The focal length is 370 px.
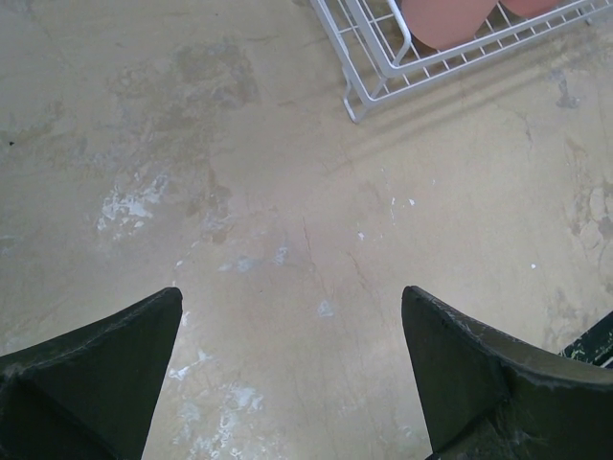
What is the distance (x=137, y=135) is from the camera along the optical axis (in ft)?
1.196

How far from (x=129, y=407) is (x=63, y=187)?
0.312 metres

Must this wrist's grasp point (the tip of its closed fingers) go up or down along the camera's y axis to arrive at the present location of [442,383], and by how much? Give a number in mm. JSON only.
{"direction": "down", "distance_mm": 18}

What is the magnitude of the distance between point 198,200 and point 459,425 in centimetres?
32.1

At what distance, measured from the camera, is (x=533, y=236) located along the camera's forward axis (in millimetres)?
437

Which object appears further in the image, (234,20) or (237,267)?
(234,20)

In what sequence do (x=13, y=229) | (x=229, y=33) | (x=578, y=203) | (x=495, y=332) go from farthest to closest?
1. (x=578, y=203)
2. (x=229, y=33)
3. (x=13, y=229)
4. (x=495, y=332)

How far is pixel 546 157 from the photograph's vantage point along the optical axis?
46.0cm

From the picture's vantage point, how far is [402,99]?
0.431 metres

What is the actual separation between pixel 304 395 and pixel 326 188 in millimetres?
208

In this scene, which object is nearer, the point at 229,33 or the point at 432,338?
the point at 432,338

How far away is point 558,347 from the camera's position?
420 millimetres

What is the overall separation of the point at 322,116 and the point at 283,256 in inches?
6.29

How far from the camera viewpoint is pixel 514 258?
0.427m

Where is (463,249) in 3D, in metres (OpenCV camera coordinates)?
(0.170, 0.018, 0.415)

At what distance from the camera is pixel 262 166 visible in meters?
0.385

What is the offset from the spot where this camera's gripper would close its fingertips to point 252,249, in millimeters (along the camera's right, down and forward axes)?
(-50, -9, 221)

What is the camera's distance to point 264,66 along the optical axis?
40.4 centimetres

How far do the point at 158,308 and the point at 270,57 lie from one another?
0.356 meters

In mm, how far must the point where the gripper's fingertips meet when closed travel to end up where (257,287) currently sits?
222

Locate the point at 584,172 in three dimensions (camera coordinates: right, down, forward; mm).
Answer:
(348, -77, 468)

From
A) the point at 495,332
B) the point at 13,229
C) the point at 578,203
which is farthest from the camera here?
the point at 578,203

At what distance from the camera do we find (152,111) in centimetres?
37.1

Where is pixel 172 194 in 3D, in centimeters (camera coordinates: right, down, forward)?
(-13.5, -3.8, 36.2)

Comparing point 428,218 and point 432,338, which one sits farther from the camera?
point 428,218

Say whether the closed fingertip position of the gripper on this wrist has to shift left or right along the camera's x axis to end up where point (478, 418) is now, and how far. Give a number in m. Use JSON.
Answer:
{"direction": "right", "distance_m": 0.046}

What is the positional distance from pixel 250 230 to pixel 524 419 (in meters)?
0.324
